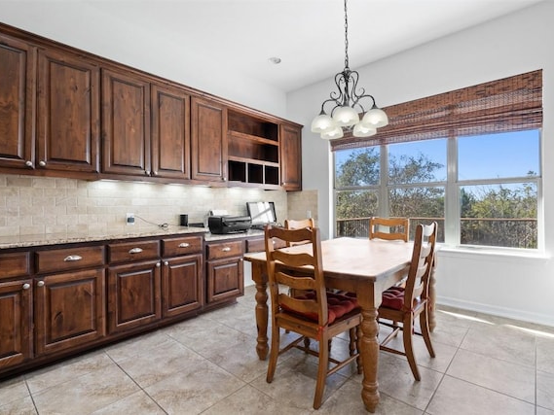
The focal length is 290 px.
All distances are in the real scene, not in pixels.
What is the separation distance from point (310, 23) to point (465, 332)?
3347 mm

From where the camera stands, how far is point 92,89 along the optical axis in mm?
2569

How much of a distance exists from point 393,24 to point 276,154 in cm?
216

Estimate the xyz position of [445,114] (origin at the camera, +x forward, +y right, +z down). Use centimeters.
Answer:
(328, 193, -107)

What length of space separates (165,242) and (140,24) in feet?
7.62

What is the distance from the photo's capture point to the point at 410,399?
5.51 feet

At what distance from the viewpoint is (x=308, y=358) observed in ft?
7.24

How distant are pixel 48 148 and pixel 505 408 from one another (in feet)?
11.6

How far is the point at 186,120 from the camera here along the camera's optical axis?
10.6ft

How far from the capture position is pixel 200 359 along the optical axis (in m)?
2.24

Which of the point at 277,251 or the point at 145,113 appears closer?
the point at 277,251

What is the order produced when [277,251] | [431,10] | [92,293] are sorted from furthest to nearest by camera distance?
1. [431,10]
2. [92,293]
3. [277,251]

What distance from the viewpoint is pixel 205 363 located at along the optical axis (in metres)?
2.18

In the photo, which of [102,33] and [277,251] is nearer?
[277,251]

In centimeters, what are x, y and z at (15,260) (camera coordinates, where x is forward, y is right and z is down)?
(201, -172, 35)

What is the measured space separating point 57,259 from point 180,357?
114 cm

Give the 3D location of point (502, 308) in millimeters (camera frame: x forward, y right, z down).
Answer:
(2881, 2300, 1030)

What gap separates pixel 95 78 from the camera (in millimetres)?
2586

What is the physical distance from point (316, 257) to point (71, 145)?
2219mm

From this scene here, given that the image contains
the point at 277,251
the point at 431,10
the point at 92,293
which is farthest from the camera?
the point at 431,10

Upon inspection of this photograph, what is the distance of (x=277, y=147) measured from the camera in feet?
14.4

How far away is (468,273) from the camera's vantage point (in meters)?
3.10

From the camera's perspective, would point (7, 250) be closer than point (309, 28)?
Yes
